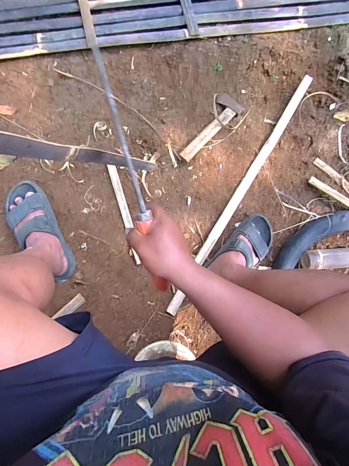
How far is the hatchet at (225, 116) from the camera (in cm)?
82.4
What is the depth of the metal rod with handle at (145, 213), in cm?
38.6
